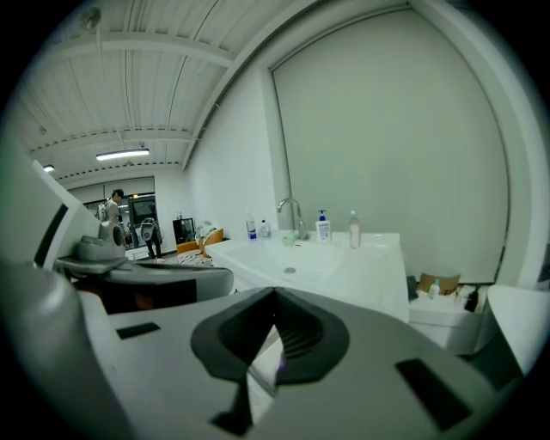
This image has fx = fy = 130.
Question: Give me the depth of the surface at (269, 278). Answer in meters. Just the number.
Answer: 0.355

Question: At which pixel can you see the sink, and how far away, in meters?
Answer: (362, 266), 0.359 m

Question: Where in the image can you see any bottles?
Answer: (323, 226)

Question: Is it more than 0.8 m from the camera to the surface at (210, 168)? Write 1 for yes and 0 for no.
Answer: 1

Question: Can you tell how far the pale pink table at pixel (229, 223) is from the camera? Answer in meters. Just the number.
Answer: not in view

